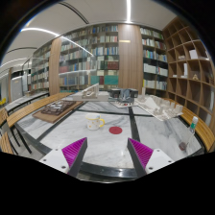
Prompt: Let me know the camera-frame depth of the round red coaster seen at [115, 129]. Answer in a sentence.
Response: The round red coaster seen at [115, 129] appears at a camera distance of 56.2 cm.

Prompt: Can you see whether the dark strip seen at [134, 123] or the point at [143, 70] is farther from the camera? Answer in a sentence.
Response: When the dark strip seen at [134, 123] and the point at [143, 70] are compared by camera distance, the farther is the point at [143, 70].

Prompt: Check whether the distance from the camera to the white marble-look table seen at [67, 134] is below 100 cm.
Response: Yep.

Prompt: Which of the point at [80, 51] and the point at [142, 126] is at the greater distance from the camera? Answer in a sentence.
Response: Of the point at [80, 51] and the point at [142, 126], the one farther from the camera is the point at [80, 51].

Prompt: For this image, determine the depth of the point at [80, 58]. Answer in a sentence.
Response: The distance from the camera to the point at [80, 58] comes out to 237.9 cm.

